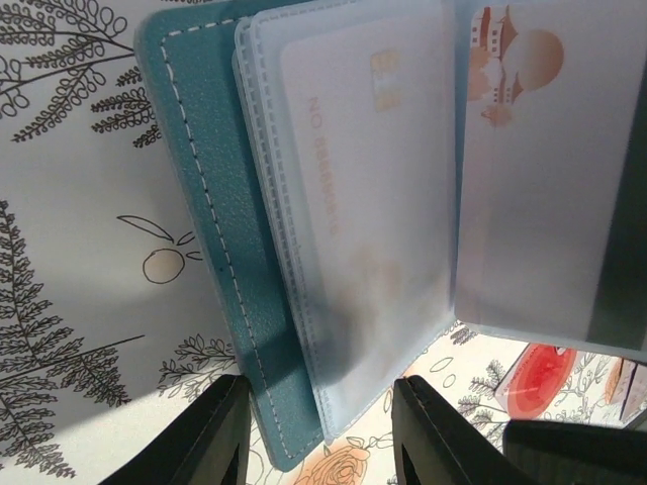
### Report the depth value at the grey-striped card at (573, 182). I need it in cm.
10.9 cm

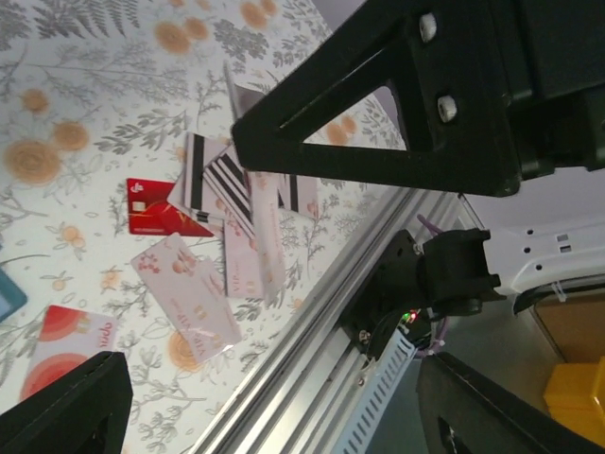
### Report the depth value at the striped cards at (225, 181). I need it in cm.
42.1 cm

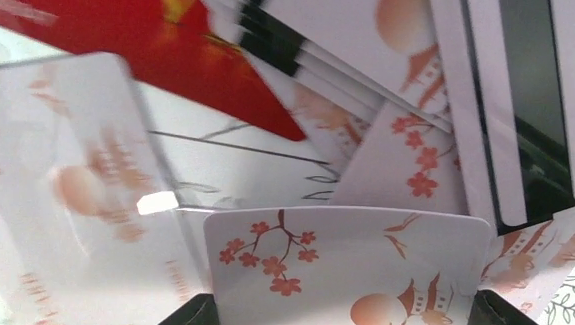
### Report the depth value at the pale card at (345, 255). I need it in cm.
9.6 cm

